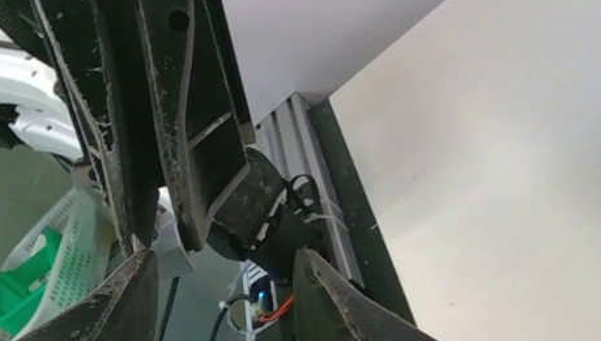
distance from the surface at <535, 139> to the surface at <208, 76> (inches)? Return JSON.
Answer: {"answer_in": 13.3}
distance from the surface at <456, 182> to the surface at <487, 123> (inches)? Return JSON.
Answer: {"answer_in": 2.5}
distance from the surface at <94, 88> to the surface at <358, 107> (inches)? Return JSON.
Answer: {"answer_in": 20.4}
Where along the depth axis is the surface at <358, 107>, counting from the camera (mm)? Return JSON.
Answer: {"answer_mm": 678}
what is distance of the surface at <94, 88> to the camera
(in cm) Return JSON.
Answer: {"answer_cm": 17.8}
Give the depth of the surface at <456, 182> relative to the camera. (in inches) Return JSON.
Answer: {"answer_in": 19.7}
